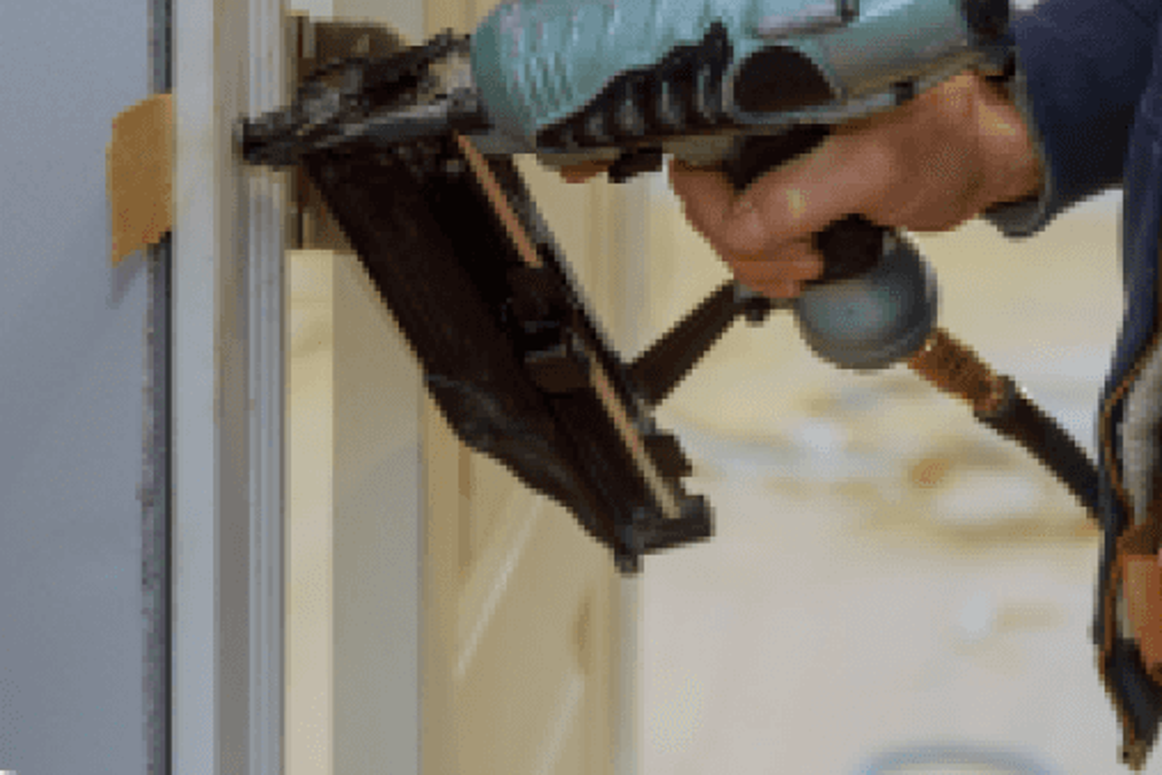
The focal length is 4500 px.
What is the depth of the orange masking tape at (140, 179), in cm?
178.4
